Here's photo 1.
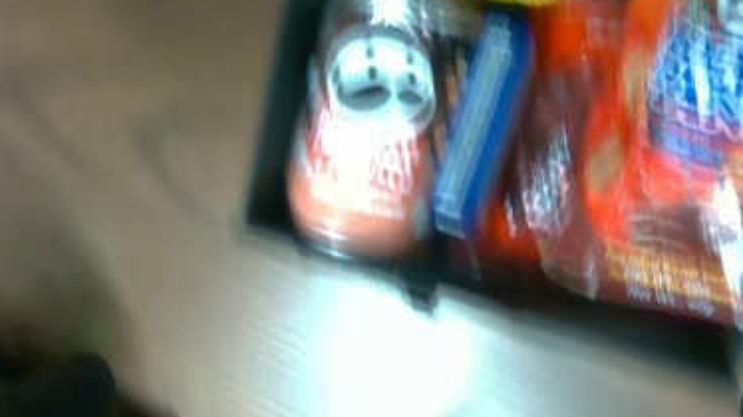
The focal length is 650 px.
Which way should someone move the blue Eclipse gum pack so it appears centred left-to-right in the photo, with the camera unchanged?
left
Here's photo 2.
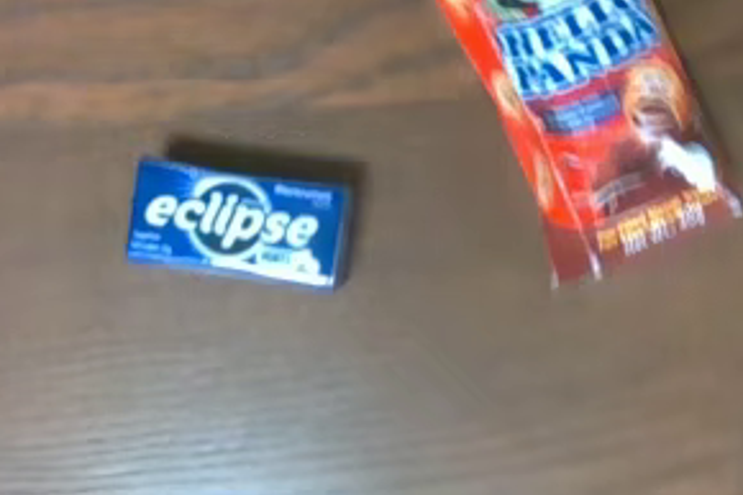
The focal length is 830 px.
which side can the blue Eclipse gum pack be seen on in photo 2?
left
